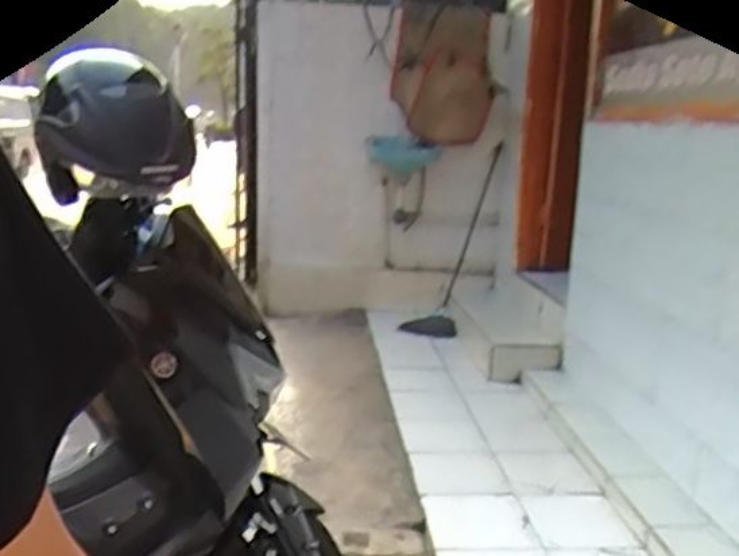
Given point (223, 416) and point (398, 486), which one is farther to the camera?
point (398, 486)

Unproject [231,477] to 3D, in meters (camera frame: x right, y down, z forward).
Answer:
(-0.270, 0.388, 1.483)

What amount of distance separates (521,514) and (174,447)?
3.698 feet

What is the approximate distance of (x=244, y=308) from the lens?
1690 mm

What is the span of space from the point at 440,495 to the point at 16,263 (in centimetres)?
219.2

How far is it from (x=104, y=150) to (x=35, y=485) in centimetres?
101.5

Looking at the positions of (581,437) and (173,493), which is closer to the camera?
(173,493)

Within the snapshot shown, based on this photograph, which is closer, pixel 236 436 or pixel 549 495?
pixel 236 436

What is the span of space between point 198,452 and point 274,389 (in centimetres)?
30.9

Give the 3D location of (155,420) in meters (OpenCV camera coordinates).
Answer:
(-0.423, 0.281, 1.501)

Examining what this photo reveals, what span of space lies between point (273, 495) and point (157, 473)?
0.944 ft

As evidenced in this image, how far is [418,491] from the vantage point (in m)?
2.427

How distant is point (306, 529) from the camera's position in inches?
68.32

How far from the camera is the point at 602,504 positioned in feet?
7.169

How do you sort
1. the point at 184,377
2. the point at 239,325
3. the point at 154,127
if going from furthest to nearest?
the point at 239,325 > the point at 184,377 > the point at 154,127

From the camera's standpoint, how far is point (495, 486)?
2344 mm

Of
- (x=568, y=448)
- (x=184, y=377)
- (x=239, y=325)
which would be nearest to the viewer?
(x=184, y=377)

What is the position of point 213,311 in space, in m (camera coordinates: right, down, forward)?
(-0.320, 0.068, 1.562)

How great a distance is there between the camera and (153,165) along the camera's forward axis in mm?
1243

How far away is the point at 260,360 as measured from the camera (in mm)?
1615

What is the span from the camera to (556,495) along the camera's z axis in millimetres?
2370

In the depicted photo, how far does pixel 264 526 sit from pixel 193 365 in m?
0.422

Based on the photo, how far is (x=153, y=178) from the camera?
124.0cm
